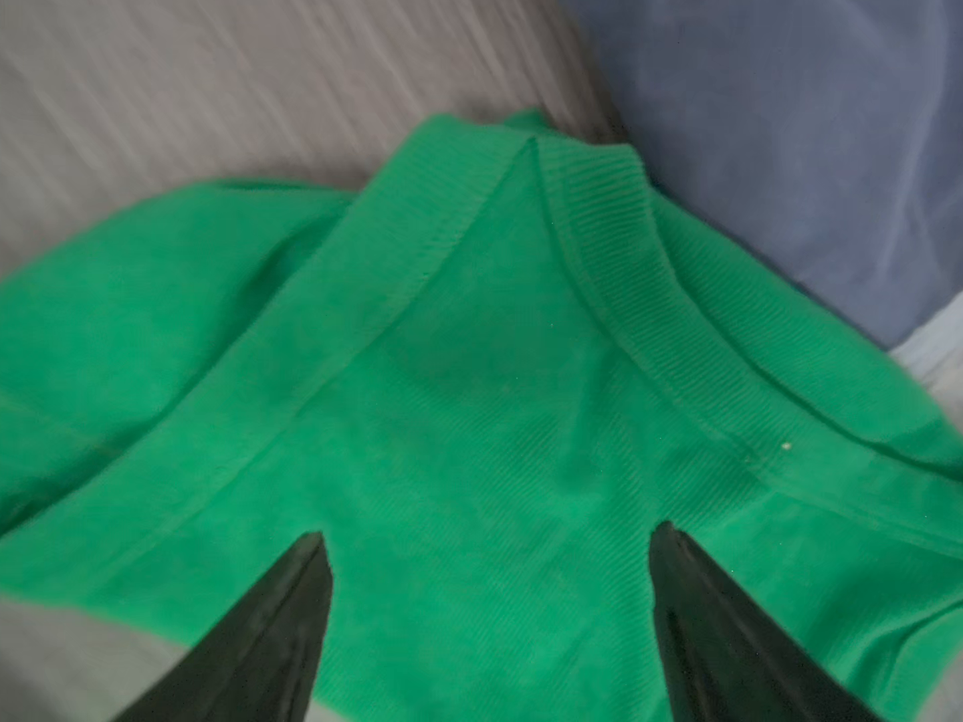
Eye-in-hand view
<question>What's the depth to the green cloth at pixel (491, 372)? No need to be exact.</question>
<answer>13cm</answer>
